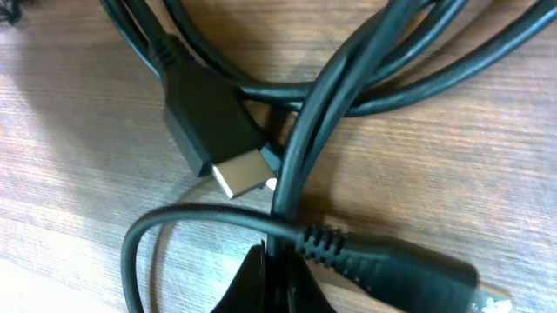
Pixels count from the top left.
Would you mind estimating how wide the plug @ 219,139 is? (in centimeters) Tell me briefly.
Edge to edge, the plug @ 219,139 spans 2 centimeters.
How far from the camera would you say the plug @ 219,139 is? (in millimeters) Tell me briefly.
Looking through the camera, the plug @ 219,139 is about 82 millimeters away.
